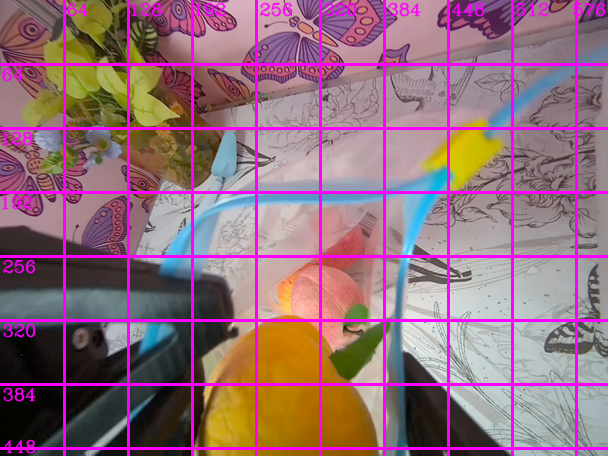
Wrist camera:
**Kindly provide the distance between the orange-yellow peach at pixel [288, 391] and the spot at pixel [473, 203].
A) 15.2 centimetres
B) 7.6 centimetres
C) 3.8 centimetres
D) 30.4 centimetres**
D) 30.4 centimetres

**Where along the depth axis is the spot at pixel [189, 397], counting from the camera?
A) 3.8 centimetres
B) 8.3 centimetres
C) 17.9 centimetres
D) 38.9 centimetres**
B) 8.3 centimetres

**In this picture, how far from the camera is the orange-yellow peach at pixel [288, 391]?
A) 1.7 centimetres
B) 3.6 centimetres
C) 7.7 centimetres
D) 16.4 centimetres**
C) 7.7 centimetres

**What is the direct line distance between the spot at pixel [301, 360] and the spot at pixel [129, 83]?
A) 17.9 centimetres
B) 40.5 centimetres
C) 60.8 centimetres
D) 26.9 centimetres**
B) 40.5 centimetres

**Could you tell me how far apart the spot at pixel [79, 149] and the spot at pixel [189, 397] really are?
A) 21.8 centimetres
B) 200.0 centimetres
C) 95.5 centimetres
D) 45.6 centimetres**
D) 45.6 centimetres

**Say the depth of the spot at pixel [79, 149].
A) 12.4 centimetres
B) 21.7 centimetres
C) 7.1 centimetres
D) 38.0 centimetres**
D) 38.0 centimetres

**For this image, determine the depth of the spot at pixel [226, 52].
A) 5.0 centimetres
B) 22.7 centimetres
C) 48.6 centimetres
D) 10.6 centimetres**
C) 48.6 centimetres

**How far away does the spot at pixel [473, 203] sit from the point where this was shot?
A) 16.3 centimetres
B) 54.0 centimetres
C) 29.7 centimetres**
C) 29.7 centimetres

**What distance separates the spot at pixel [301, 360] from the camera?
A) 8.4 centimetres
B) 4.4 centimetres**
A) 8.4 centimetres

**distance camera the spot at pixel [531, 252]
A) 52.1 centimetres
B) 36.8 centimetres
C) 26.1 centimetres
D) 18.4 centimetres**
C) 26.1 centimetres

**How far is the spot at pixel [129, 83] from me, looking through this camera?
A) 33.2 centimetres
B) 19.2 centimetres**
A) 33.2 centimetres

